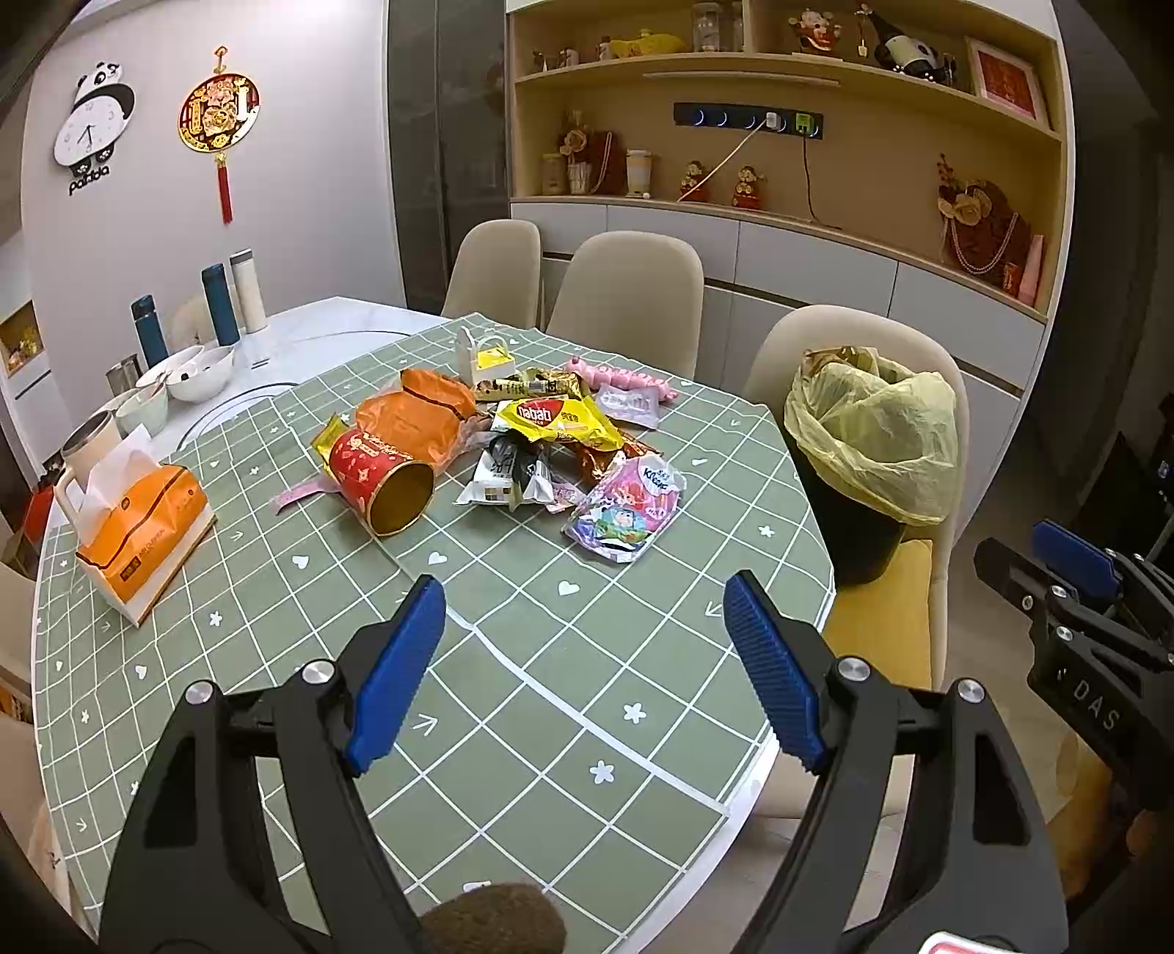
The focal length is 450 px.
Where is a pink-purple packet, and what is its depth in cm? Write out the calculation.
Pixel: (628, 505)
Endpoints: (598, 483), (657, 532)
Apparent size = √((657 - 598)² + (532 - 483)²) = 77 px
True size ≈ 6.3 cm
Distance from the camera = focal length · true size / apparent size = 450 · 6.3 / 77 = 36.8 cm
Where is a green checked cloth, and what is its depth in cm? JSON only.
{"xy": [513, 682], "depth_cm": 25.7}
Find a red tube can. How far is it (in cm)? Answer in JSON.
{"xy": [378, 478], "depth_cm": 32.1}
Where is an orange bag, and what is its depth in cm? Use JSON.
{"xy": [414, 418], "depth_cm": 44.9}
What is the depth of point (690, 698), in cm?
24.8
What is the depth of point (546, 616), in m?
0.300
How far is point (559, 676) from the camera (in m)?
0.262
